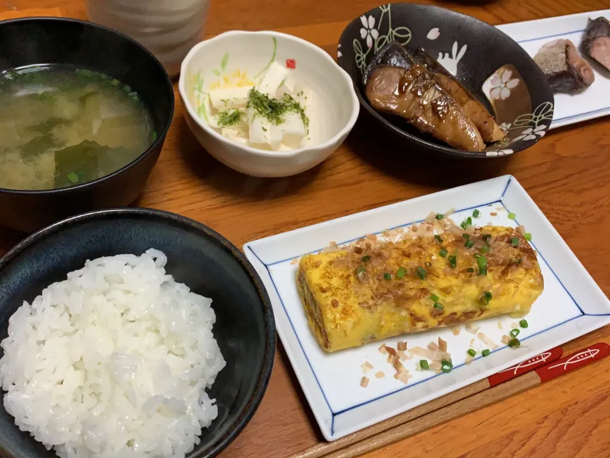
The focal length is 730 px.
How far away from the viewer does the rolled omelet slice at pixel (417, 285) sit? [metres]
0.410 metres
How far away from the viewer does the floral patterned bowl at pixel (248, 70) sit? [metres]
0.481 metres
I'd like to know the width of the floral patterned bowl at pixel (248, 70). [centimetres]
11.4 centimetres
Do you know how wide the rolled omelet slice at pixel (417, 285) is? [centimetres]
5.1 centimetres
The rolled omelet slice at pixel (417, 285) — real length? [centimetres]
13.4 centimetres
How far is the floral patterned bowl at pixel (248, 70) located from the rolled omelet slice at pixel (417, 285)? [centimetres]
18.2 centimetres
